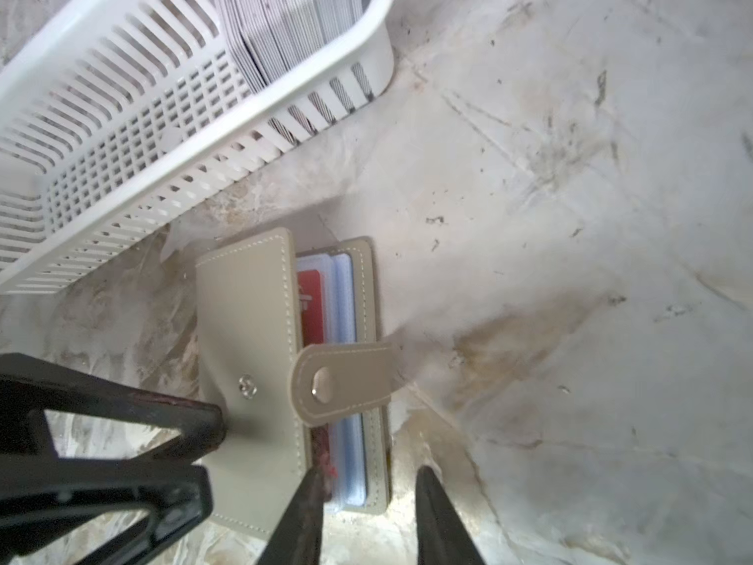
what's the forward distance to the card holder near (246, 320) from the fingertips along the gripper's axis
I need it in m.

0.046 meters

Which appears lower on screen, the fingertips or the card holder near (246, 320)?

the fingertips

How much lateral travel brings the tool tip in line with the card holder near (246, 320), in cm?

left: 4.8 centimeters

